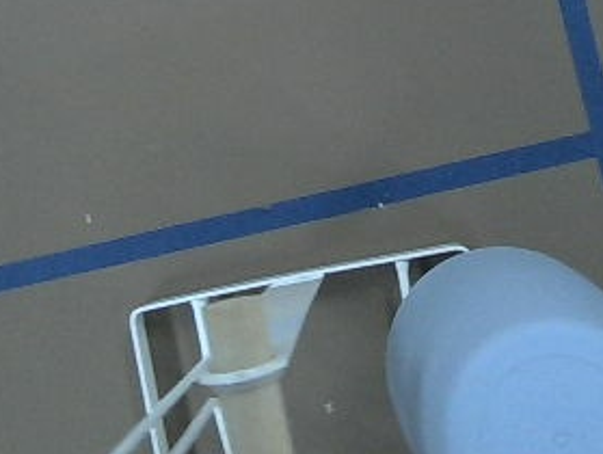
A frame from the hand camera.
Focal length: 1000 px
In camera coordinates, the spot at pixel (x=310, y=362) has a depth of 15.5 inches.
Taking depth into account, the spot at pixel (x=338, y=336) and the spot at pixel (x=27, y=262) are 5.0 inches apart.
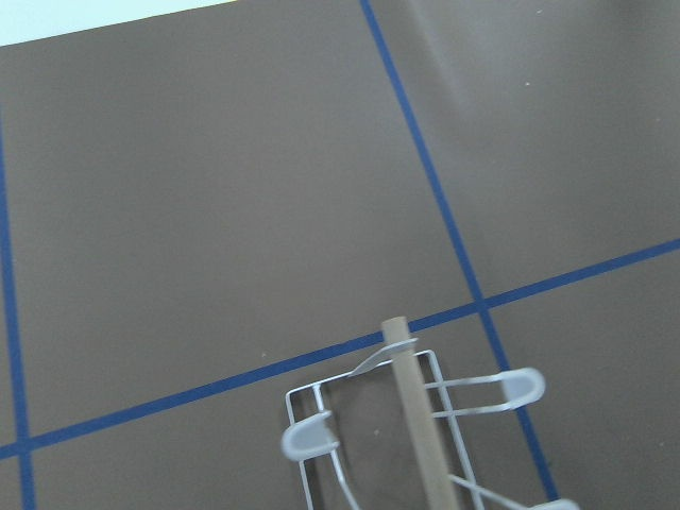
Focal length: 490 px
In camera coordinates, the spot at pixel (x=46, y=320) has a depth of 16.9 inches.
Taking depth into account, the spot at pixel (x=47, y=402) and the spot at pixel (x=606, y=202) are 21.8 inches apart.
